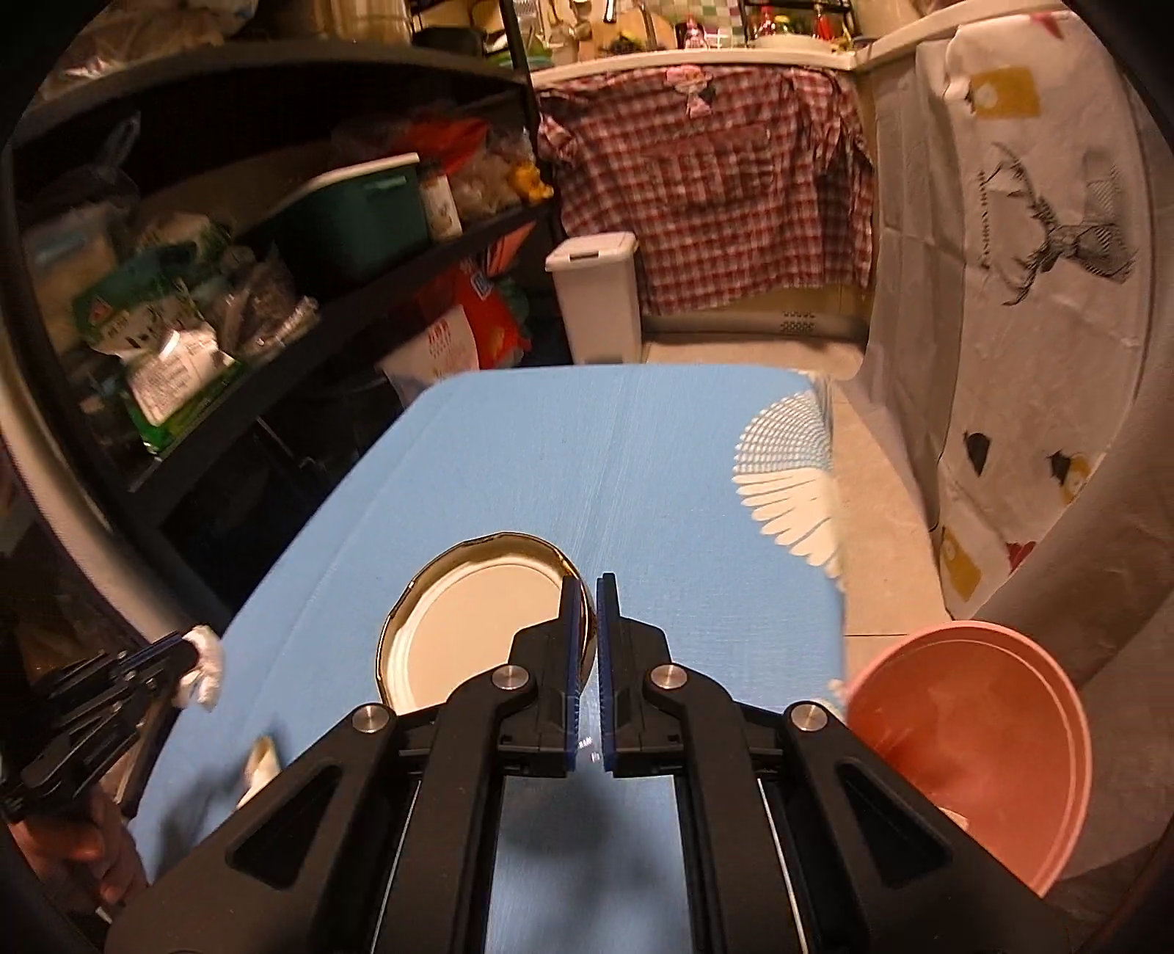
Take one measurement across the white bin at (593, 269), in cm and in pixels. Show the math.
Actual size ≈ 18.2 cm
Opposite edges: (558, 300), (637, 296)
Size in the image = √((637 - 558)² + (300 - 296)²) = 79 px
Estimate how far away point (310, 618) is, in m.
0.30
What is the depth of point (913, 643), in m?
0.24
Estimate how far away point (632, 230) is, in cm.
102.7
